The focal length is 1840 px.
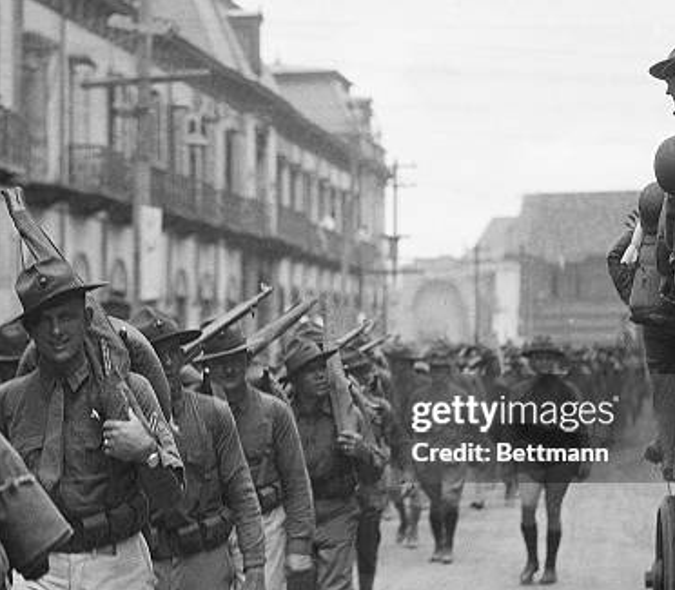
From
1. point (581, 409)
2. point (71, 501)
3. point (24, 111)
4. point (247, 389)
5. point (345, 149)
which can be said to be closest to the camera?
point (71, 501)

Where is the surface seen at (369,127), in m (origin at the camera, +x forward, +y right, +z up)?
(68.97, 1.19, 6.25)

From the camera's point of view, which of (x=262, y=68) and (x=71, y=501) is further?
(x=262, y=68)

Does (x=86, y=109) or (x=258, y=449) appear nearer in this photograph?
(x=258, y=449)

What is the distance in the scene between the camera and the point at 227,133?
44.6m

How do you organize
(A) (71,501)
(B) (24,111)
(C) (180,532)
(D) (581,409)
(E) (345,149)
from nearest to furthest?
(A) (71,501)
(C) (180,532)
(D) (581,409)
(B) (24,111)
(E) (345,149)

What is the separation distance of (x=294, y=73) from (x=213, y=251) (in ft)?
75.9

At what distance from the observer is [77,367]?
6359 millimetres

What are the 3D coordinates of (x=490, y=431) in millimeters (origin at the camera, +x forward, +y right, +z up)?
(17784, 1474, -1308)

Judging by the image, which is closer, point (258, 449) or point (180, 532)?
point (180, 532)

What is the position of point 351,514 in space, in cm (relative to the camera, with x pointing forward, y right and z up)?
(1036, 8, -123)

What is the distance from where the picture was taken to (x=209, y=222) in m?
39.9

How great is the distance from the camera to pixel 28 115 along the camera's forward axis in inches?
1133

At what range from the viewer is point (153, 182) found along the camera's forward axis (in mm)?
36202

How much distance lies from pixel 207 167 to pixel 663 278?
35.7 meters

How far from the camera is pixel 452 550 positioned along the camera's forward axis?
641 inches

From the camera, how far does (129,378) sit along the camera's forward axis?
21.3 ft

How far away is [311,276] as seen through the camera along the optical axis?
183 feet

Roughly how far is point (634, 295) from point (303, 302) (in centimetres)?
282

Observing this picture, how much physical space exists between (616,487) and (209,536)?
17.4m

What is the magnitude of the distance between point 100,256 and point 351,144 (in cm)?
2568

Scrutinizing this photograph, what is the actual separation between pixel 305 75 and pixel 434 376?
47.2 metres

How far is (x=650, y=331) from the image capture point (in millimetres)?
8732
